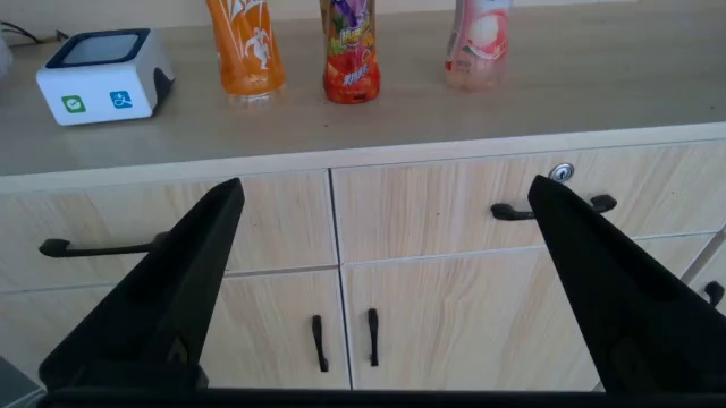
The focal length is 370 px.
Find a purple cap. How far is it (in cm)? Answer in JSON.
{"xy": [349, 54], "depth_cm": 35.9}
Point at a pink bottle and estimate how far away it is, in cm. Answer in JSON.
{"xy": [481, 48], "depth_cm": 38.0}
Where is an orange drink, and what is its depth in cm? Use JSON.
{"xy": [246, 51], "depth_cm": 35.5}
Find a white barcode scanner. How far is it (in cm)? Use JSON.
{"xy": [100, 76], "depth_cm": 34.8}
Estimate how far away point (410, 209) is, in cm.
38.2
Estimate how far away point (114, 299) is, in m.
0.074
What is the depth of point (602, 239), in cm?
9.3
